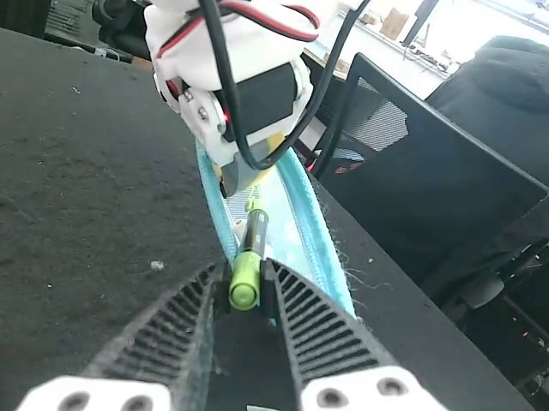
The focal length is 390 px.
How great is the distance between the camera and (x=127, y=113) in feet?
1.55

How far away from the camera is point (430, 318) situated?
434 millimetres

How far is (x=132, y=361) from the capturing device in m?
0.08

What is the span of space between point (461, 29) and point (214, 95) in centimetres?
232.0

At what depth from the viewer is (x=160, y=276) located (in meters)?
0.30

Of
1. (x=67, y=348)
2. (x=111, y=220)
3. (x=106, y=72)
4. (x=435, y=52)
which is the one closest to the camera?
(x=67, y=348)

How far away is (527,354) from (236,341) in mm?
1332

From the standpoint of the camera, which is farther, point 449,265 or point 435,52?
point 435,52

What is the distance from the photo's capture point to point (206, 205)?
0.40 metres

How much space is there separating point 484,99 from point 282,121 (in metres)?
0.72

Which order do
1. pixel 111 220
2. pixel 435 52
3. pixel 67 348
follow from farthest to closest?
pixel 435 52 > pixel 111 220 > pixel 67 348

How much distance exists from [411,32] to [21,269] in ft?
7.52

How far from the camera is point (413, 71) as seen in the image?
2.08 m

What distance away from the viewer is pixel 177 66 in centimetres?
13.4

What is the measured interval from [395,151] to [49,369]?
63.3 cm

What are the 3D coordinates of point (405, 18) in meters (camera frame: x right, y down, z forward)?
(0.742, -1.000, 2.121)

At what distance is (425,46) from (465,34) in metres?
0.21

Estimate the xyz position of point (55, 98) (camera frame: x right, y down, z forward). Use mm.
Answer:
(-232, -113, 424)

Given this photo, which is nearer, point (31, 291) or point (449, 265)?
point (31, 291)

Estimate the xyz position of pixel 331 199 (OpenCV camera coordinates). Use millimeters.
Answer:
(89, -2, 549)

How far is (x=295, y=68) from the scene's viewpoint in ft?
0.49

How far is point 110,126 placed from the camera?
17.03 inches

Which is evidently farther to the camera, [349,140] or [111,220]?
[349,140]
